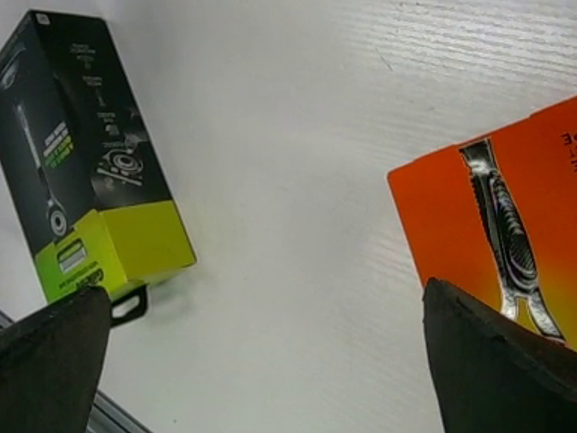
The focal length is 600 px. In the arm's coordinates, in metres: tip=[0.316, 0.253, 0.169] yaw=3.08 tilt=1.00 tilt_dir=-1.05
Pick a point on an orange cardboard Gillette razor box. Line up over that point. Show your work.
Orange cardboard Gillette razor box: at (547, 215)
Going straight down, the gripper lands at: (462, 245)
Offset right in the image ≈ 0.032 m
Offset up in the image ≈ 0.013 m
Image right, in the arm's axes = (cos(yaw), sin(yaw)) = (cos(3.08), sin(3.08)) = (-0.998, 0.062)
Image up, in the arm's axes = (-sin(yaw), cos(yaw)) = (-0.062, -0.998)
Move = offset right * image right + offset up * image up = 0.032 * (-0.998, 0.062) + 0.013 * (-0.062, -0.998) = (-0.033, -0.011) m
Target = tip + move = (0.316, 0.253) + (-0.033, -0.011) = (0.283, 0.242) m
Length of the move = sqrt((-0.033)^2 + (-0.011)^2) = 0.035 m
Lined up to begin with (within 0.02 m)? 0.035 >= 0.02, so no
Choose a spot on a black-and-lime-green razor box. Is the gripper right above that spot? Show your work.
Black-and-lime-green razor box: at (96, 211)
Going straight down, the gripper lands at: (462, 245)
Offset right in the image ≈ -0.203 m
Offset up in the image ≈ 0.009 m
Image right, in the arm's axes = (cos(yaw), sin(yaw)) = (cos(3.08), sin(3.08)) = (-0.998, 0.062)
Image up, in the arm's axes = (-sin(yaw), cos(yaw)) = (-0.062, -0.998)
Move = offset right * image right + offset up * image up = -0.203 * (-0.998, 0.062) + 0.009 * (-0.062, -0.998) = (0.202, -0.022) m
Target = tip + move = (0.316, 0.253) + (0.202, -0.022) = (0.518, 0.231) m
Length of the move = sqrt(0.202^2 + (-0.022)^2) = 0.203 m
Lined up (within 0.02 m)? 0.203 >= 0.02, so no
